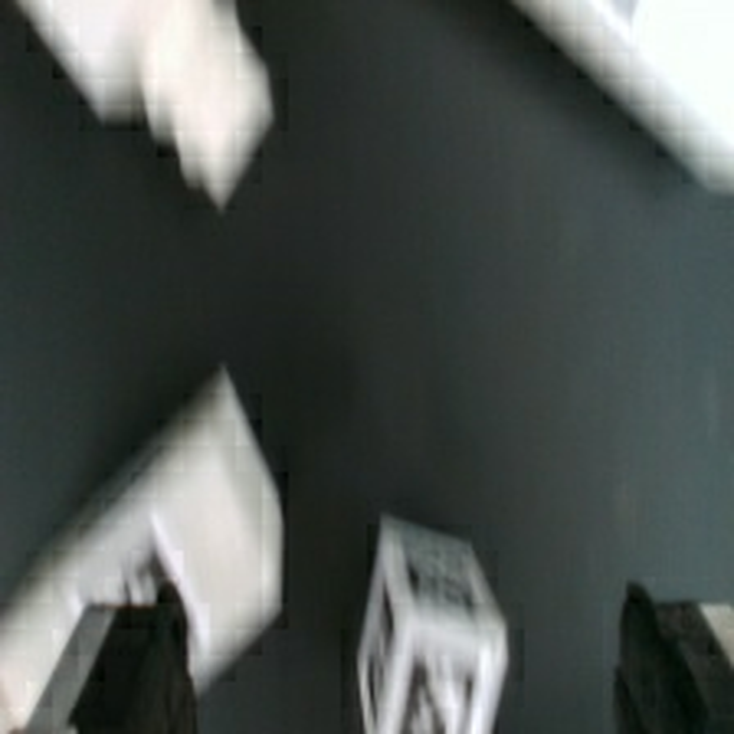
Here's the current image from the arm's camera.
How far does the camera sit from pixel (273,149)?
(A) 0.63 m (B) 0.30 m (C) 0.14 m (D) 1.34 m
C
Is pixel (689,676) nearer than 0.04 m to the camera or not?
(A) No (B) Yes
A
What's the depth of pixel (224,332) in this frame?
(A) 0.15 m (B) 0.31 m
A
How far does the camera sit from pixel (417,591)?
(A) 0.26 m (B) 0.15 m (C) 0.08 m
B
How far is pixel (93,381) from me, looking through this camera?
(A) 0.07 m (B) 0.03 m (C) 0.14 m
C
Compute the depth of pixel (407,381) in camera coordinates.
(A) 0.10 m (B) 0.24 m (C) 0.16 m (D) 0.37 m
C
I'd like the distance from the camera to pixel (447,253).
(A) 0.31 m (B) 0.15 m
B
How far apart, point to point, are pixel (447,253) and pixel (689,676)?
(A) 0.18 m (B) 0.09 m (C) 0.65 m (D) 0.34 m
B
